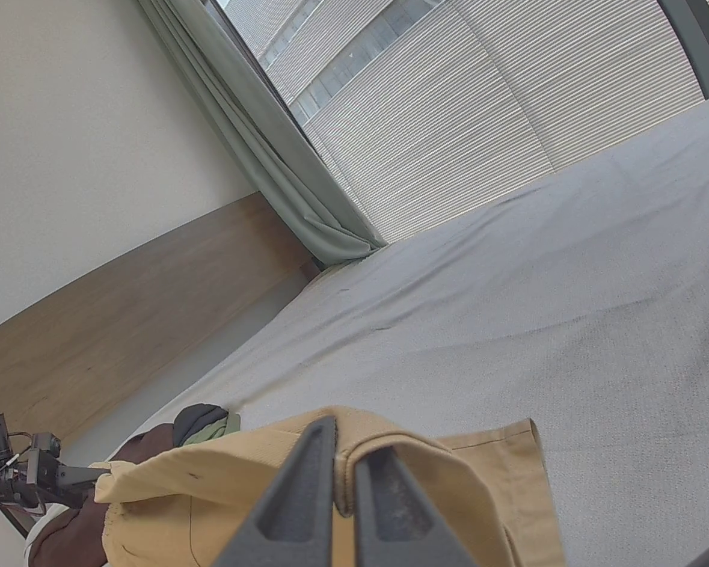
The camera depth at the spot at pixel (578, 469) is 160 millimetres.
The camera depth at the spot at pixel (235, 64) is 1042 millimetres.
The camera depth at the spot at pixel (197, 254) is 1059 millimetres.
The camera depth at the spot at pixel (301, 78) is 1106 millimetres.
